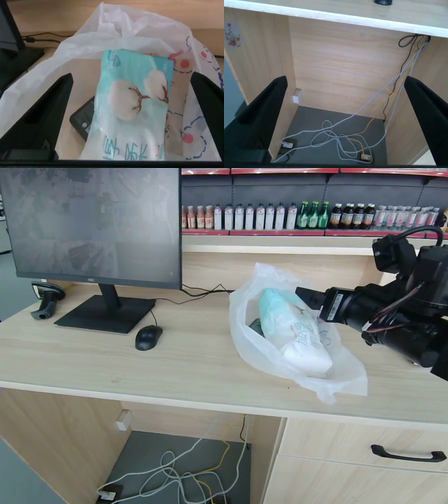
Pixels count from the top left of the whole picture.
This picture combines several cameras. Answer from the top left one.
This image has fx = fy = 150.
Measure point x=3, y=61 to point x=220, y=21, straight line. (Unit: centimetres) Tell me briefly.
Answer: Estimated: 60.2 cm.
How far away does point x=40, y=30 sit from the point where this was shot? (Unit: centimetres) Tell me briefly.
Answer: Roughly 57.0 cm.
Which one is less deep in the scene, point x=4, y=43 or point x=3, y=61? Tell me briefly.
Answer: Point x=4, y=43 is closer.
